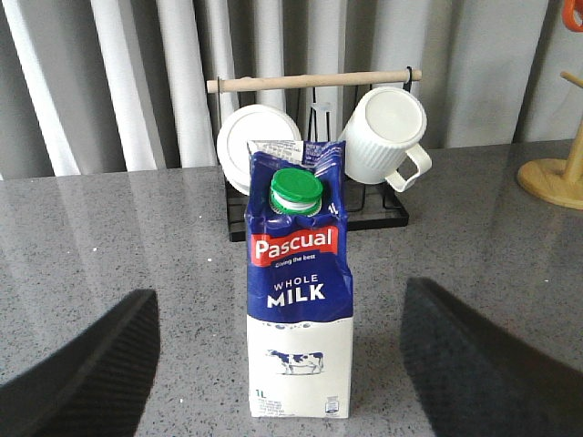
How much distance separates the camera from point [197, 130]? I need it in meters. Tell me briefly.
The distance between the lens and point [197, 130] is 0.664m.
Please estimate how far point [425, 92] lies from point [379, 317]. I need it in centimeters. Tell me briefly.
The vector from point [425, 92] to point [379, 317] has a length of 42.7cm.
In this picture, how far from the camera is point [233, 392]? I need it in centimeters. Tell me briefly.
Point [233, 392] is at a depth of 36.0cm.
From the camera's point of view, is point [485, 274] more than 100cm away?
no
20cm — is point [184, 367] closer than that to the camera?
no
